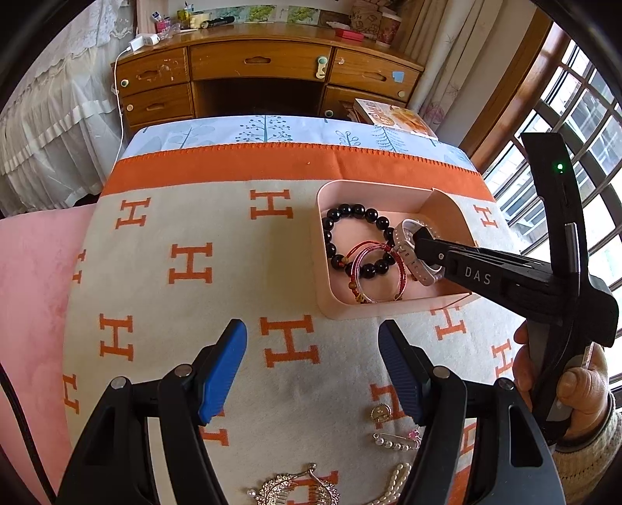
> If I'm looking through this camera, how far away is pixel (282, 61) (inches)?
23.1 inches.
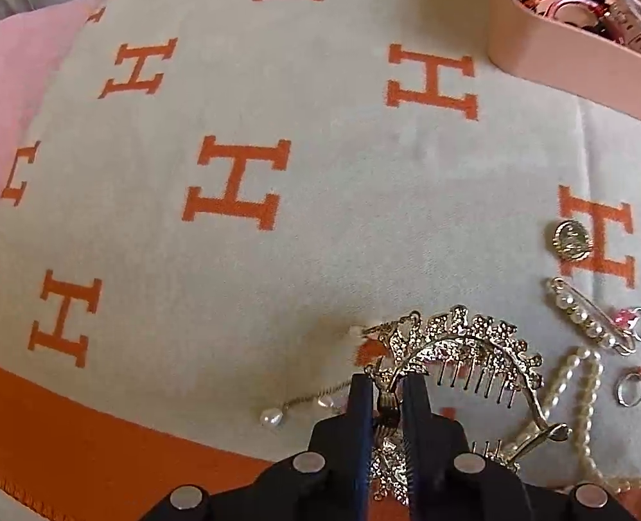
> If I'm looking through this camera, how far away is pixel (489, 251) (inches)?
6.1 inches.
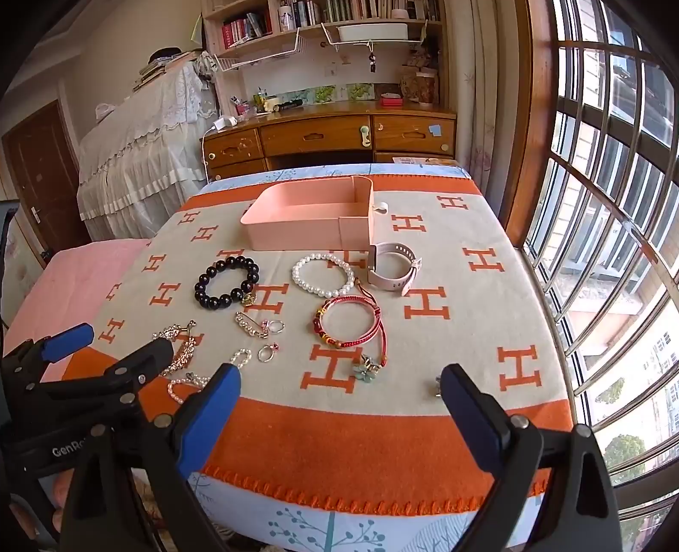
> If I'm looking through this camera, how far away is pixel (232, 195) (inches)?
20.8 inches.
